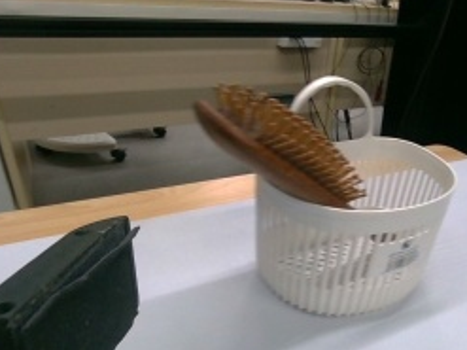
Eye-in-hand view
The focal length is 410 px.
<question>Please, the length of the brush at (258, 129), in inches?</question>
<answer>Somewhere around 4.3 in.</answer>
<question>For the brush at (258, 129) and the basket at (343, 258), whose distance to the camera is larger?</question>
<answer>The basket sits farther back.</answer>
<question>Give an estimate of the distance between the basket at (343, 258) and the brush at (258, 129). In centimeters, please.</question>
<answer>10.7 cm or so.</answer>
